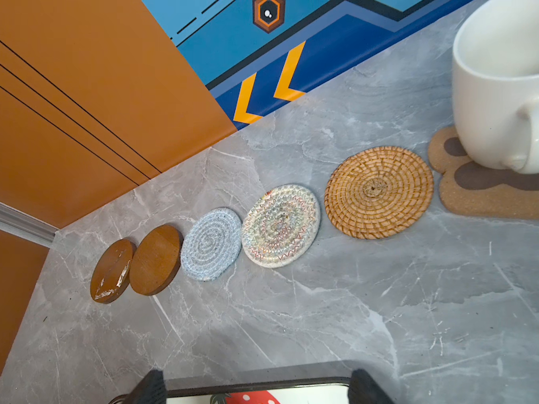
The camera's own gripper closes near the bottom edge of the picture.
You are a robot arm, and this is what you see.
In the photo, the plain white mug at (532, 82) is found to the right of the gripper.
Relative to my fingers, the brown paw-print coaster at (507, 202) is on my right.
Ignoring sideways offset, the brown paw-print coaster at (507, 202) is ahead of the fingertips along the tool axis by 14.2 centimetres.
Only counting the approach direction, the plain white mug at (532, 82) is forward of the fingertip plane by 10.7 centimetres.
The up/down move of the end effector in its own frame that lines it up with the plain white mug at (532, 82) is 8.9 centimetres up.
